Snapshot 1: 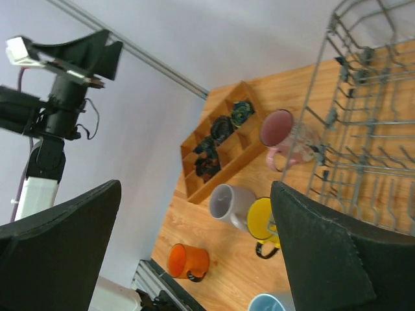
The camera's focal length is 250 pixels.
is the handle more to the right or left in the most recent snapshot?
right
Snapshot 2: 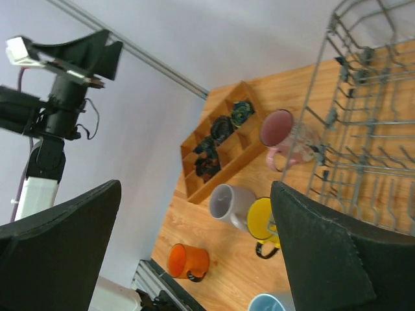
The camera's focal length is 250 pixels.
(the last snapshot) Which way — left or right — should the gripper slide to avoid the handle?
left
